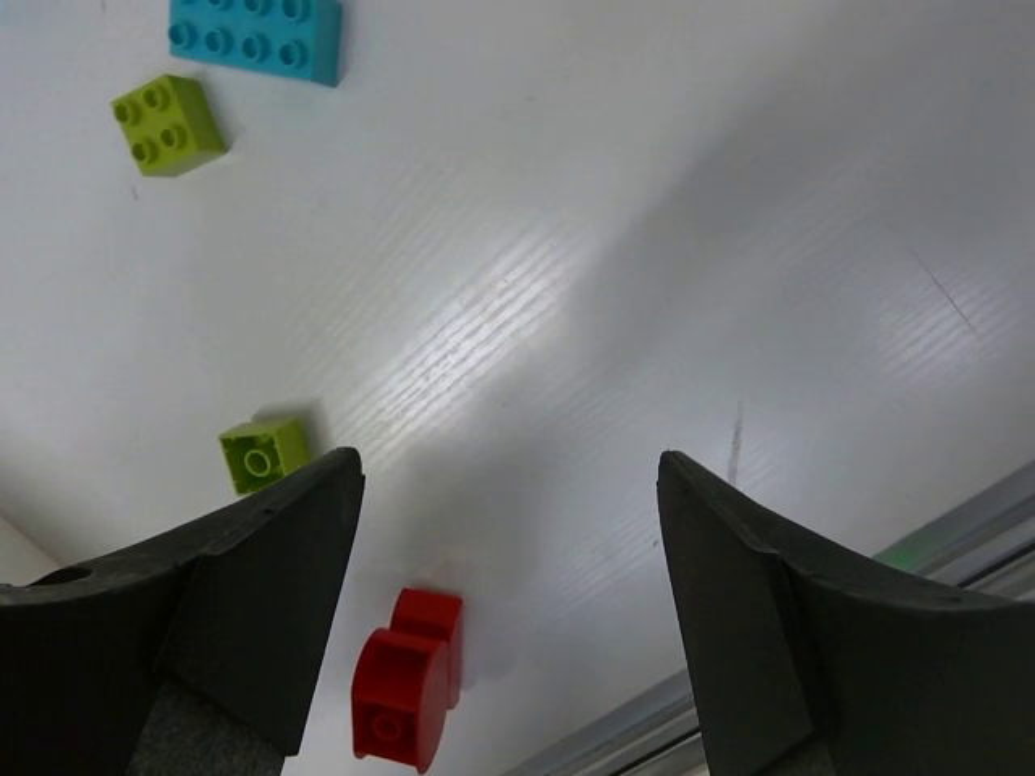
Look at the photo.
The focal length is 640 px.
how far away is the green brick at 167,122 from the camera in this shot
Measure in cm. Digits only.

25.8

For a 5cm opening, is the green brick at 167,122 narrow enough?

yes

